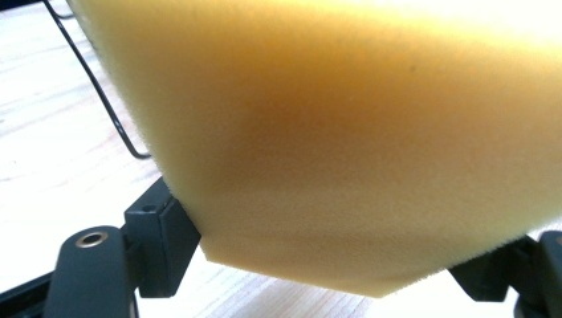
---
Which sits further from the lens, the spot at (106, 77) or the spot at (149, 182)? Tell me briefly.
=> The spot at (106, 77), by depth.
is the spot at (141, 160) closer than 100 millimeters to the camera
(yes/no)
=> No
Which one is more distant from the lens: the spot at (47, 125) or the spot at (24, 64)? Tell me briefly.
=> That's the spot at (24, 64).
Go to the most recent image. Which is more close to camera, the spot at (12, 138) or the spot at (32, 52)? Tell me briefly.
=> The spot at (12, 138) is the nearer one.
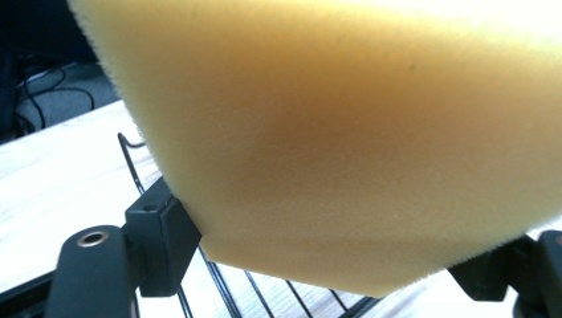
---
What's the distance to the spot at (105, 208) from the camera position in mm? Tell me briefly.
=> The depth is 239 millimeters.
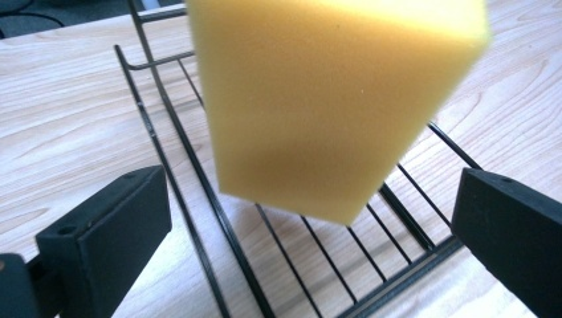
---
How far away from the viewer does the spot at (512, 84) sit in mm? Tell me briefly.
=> Looks like 280 millimeters.
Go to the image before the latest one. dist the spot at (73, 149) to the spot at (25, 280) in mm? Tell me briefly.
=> Estimated: 126 millimeters.
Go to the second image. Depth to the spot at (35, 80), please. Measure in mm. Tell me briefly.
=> 1491 millimeters.
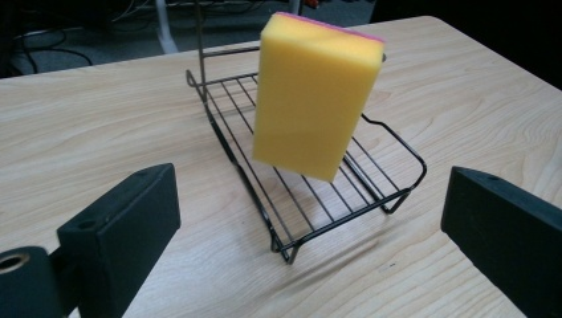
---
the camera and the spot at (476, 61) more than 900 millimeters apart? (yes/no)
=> No
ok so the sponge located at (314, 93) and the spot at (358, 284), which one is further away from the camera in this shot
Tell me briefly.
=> The spot at (358, 284) is more distant.
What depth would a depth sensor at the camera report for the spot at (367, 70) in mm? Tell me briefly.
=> That's 157 millimeters.
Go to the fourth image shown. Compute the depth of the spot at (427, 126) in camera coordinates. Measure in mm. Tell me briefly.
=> Its depth is about 355 millimeters.
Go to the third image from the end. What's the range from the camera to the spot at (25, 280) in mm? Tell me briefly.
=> Roughly 205 millimeters.
